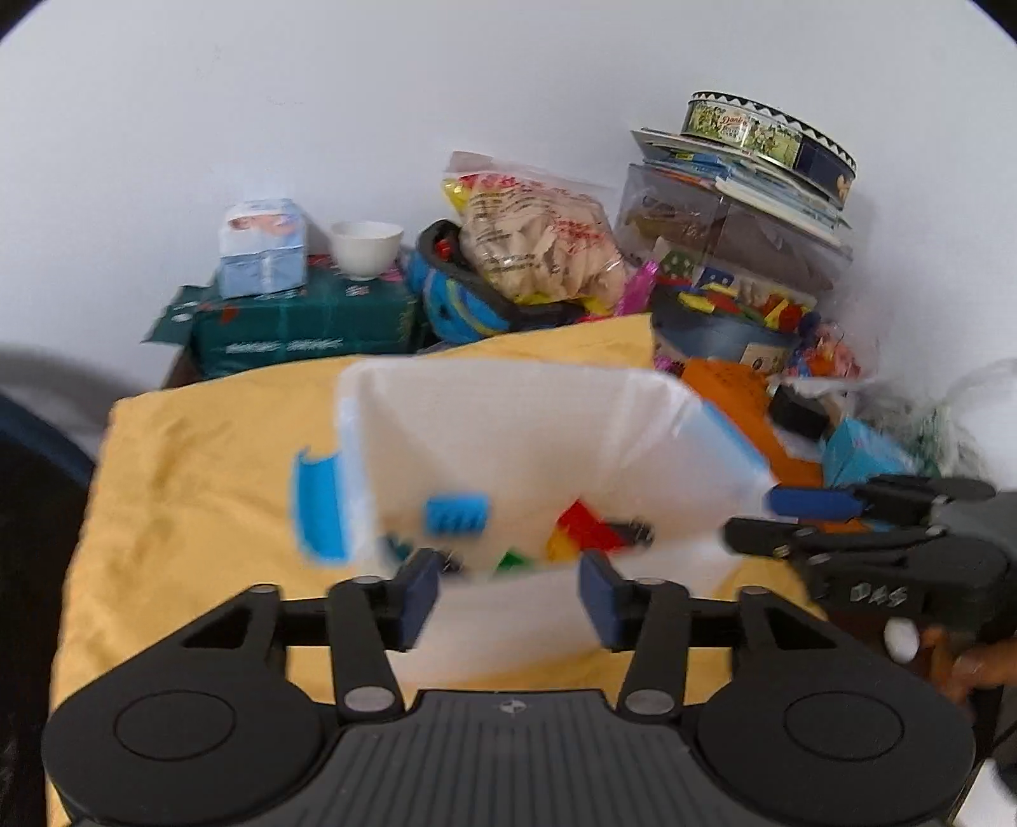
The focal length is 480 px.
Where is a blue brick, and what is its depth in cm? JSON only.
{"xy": [458, 514], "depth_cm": 36.6}
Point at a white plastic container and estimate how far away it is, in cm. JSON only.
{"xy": [509, 407], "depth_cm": 34.6}
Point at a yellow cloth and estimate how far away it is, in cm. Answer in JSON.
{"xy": [191, 458], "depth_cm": 33.6}
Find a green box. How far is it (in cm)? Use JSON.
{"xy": [299, 324], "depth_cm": 48.2}
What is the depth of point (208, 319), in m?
0.434
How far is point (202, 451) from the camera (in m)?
0.346
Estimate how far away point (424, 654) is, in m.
0.239
